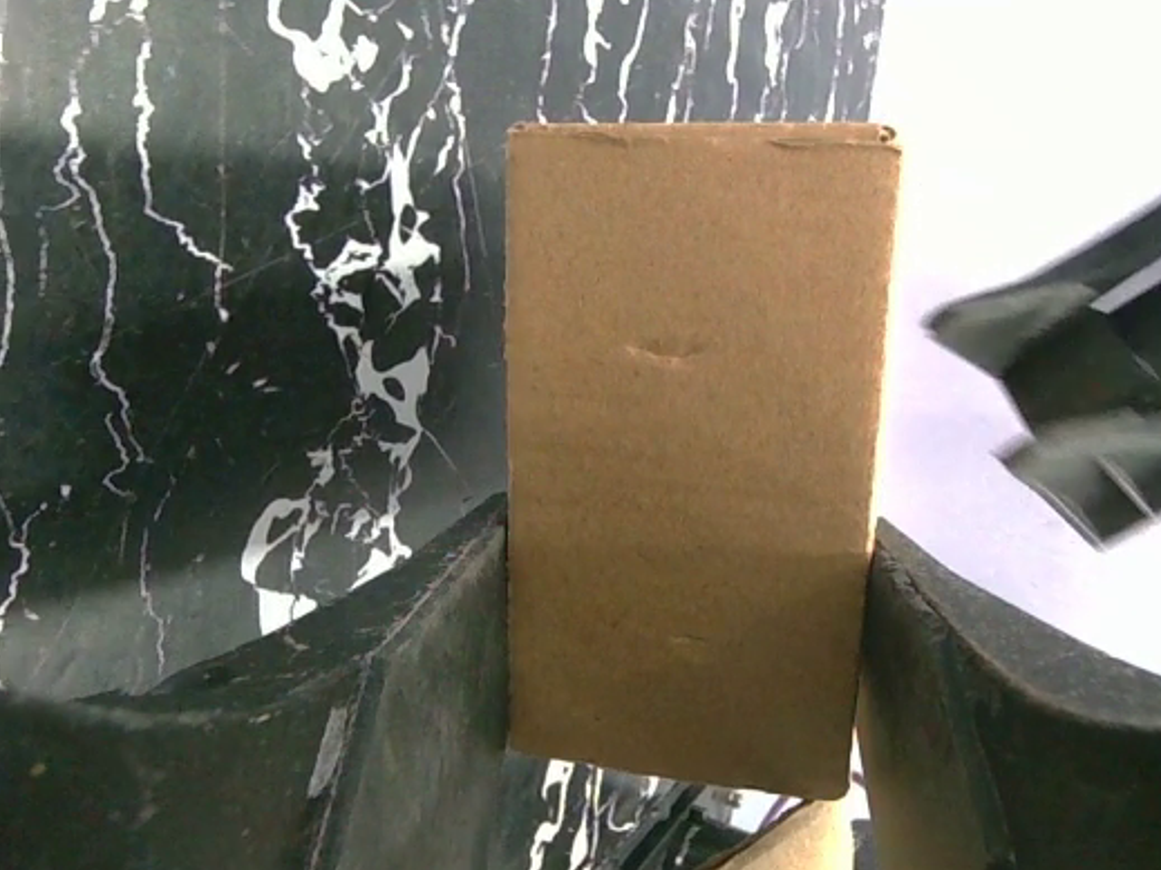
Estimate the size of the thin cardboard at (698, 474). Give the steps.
True size: about 9.0 cm
Endpoints: (694, 780), (704, 127)
Size in the image = sqrt((704 - 694)^2 + (780 - 127)^2) = 653 px
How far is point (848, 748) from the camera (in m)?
0.123
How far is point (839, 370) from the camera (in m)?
0.110
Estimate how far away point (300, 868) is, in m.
0.064
